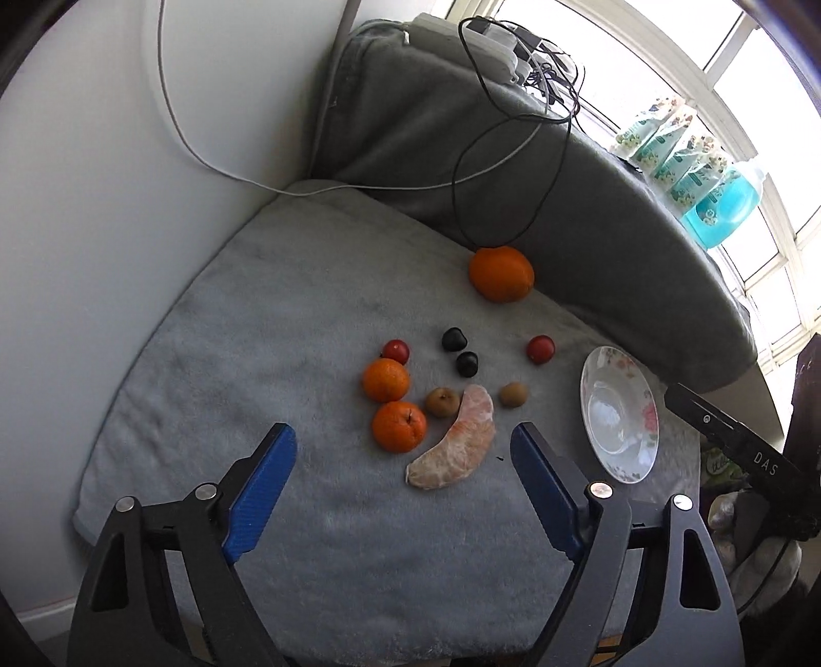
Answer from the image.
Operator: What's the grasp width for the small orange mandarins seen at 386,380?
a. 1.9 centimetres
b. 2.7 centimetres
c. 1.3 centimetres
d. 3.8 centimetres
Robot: d
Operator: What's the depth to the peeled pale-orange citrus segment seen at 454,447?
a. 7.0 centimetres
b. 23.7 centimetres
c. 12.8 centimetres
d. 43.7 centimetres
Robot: b
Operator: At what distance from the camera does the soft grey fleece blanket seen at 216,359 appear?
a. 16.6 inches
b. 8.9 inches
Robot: b
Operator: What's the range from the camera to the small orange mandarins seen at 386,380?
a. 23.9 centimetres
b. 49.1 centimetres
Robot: a
